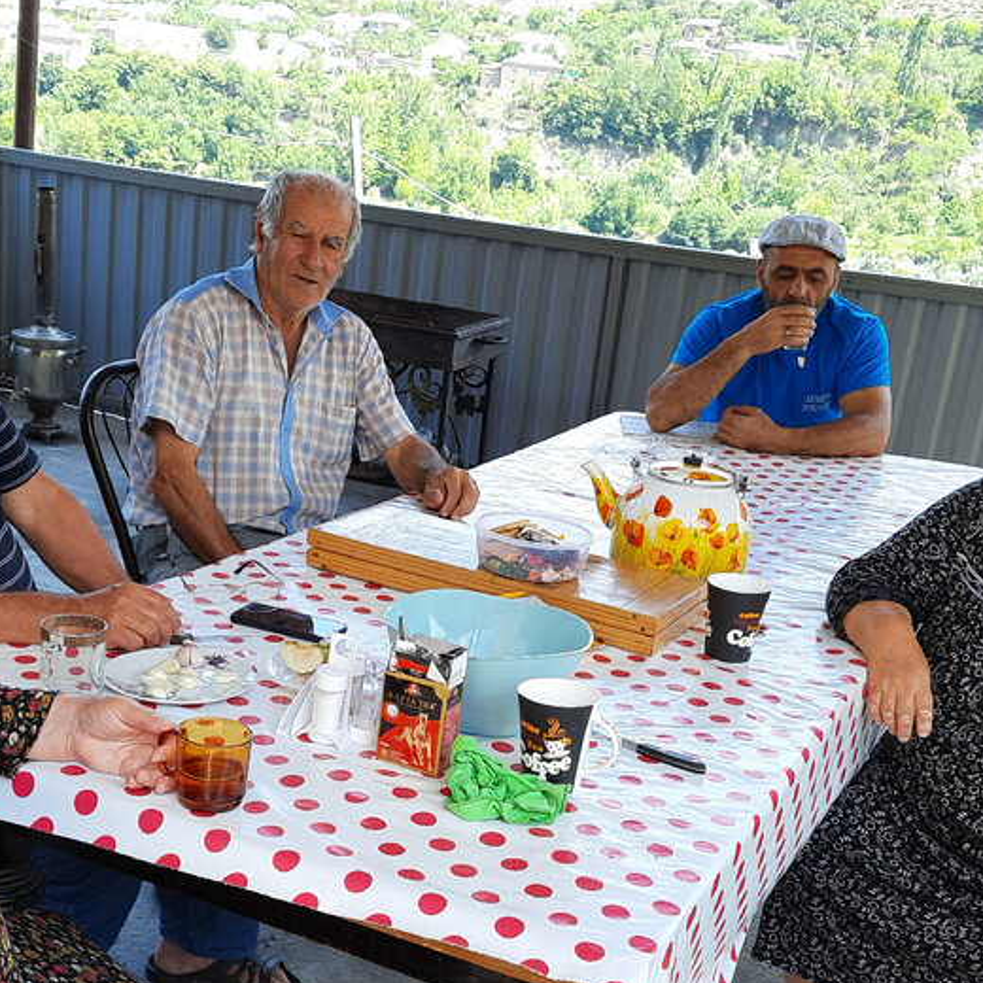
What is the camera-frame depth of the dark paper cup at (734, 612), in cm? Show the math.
Edges: (737, 572), (737, 663)
True size across the line of sight ≈ 12.8 cm
Apparent size = 663 - 572 = 91 px
Focal length ≈ 1460 px
Distance = focal length × true size / apparent size = 1460 × 12.8 / 91 = 205.4 cm
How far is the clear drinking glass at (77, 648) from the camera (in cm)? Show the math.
Edges: (73, 612), (73, 693)
True size across the line of sight ≈ 9.8 cm
Apparent size = 693 - 612 = 81 px
Distance = focal length × true size / apparent size = 1460 × 9.8 / 81 = 176.6 cm
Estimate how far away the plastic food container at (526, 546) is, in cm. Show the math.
Edges: (475, 538), (588, 555)
True size across the line of sight ≈ 17.8 cm
Apparent size = √((588 - 475)² + (555 - 538)²) = 114 px
Distance = focal length × true size / apparent size = 1460 × 17.8 / 114 = 228.0 cm
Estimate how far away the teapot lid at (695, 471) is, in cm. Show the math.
Edges: (642, 471), (737, 478)
True size across the line of sight ≈ 15.9 cm
Apparent size = √((737 - 642)² + (478 - 471)²) = 95 px
Distance = focal length × true size / apparent size = 1460 × 15.9 / 95 = 244.4 cm
